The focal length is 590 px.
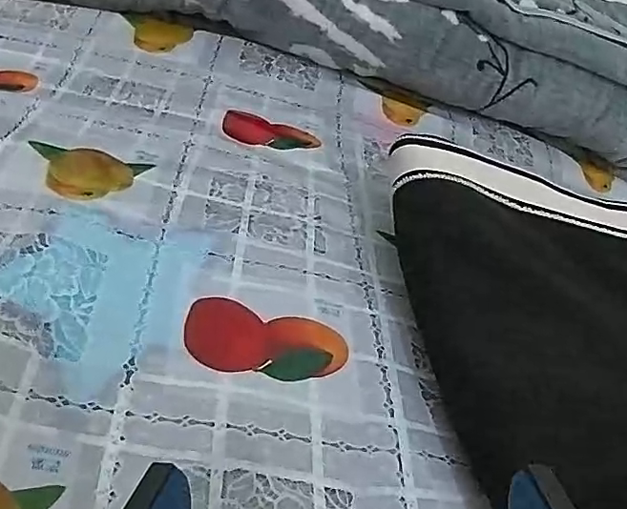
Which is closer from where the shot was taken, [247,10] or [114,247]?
[114,247]

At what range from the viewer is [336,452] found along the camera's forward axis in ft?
0.78

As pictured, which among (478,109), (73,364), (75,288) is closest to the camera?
(73,364)

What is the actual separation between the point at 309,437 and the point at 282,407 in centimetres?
1.8

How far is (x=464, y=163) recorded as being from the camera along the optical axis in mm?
385

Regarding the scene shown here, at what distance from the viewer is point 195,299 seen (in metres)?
0.29

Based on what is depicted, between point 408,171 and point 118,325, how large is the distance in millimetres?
206

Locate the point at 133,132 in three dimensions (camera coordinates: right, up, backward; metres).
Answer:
(-0.128, 0.089, -0.401)

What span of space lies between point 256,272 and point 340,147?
0.655 feet

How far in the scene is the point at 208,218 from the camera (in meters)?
0.35

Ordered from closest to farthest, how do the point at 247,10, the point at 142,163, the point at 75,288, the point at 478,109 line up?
1. the point at 75,288
2. the point at 142,163
3. the point at 247,10
4. the point at 478,109

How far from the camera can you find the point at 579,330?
31.1cm

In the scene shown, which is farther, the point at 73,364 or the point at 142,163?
the point at 142,163

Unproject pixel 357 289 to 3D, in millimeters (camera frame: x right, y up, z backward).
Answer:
(25, -20, -337)

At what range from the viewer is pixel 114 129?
1.299 ft

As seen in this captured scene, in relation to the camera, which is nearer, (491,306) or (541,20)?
(491,306)

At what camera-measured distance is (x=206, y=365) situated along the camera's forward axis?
10.03 inches

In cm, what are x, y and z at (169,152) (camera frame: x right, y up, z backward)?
(-9.9, 7.2, -39.4)

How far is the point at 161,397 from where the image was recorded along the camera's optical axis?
233 millimetres

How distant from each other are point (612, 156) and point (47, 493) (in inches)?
24.81

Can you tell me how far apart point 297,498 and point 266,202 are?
0.21 m

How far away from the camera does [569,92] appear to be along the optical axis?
0.55 metres

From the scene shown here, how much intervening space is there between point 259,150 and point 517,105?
281mm
